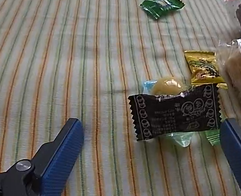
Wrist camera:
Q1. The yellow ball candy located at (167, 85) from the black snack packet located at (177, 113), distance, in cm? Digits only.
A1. 2.2

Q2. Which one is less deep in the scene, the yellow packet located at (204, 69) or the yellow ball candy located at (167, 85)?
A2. yellow ball candy

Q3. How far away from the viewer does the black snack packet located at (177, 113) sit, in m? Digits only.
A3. 0.116

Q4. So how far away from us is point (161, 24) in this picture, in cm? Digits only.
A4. 18.7

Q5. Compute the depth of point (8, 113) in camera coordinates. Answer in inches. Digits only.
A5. 4.7

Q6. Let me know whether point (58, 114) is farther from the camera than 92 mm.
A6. yep

